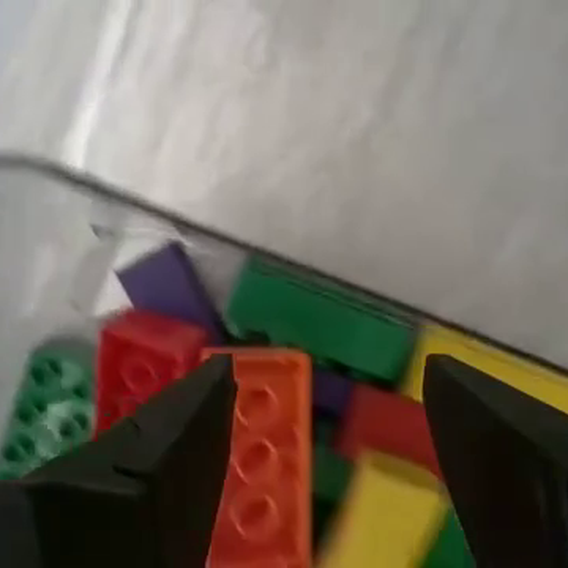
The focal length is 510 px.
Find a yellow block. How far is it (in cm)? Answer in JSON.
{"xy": [390, 521], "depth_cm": 15.7}
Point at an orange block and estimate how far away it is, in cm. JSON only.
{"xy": [264, 515], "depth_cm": 15.3}
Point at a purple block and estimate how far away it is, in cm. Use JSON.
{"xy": [161, 284], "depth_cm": 19.2}
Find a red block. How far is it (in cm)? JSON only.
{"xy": [152, 346], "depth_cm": 16.6}
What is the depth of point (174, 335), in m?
0.17
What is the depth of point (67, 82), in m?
0.20
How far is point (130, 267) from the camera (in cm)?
19.3
